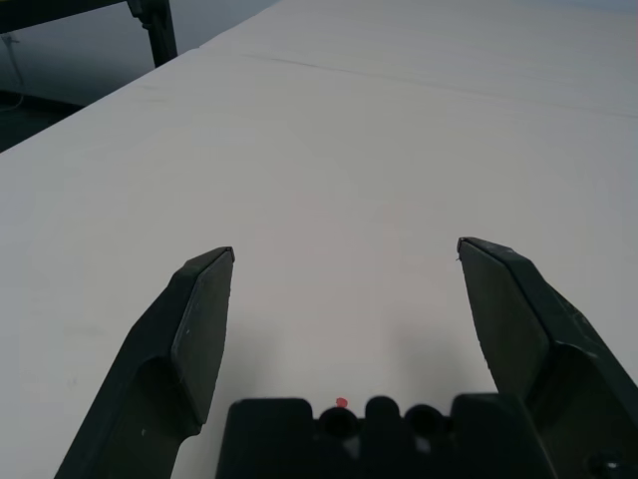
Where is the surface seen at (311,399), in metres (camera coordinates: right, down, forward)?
(-0.003, 0.059, 0.148)

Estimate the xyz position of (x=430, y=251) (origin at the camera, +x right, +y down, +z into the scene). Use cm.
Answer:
(6.1, 0.6, 21.6)

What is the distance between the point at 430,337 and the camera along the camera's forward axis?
0.17 metres

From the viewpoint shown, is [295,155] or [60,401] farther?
[295,155]

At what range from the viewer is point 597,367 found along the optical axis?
0.225ft

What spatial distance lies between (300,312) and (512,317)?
10.4cm

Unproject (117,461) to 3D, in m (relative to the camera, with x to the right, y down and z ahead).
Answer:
(-0.033, 0.035, 0.063)

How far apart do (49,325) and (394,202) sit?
7.53 inches

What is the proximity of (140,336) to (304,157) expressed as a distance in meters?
0.22

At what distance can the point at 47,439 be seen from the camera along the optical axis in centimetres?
13.0

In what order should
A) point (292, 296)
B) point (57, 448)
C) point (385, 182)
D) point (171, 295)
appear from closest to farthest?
point (171, 295)
point (57, 448)
point (292, 296)
point (385, 182)

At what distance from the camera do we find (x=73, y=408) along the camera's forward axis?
0.14 m

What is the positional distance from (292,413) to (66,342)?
0.14 meters

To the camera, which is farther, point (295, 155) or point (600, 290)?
point (295, 155)

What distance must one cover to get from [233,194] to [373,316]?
0.12 metres

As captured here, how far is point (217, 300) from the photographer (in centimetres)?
10.7

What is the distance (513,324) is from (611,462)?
0.103 ft

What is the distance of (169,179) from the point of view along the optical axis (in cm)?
25.0

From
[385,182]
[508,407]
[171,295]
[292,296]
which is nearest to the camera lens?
[508,407]

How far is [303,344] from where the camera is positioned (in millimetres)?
166

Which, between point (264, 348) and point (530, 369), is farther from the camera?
point (264, 348)

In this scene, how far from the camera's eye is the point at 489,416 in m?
0.06

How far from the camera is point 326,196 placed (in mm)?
248
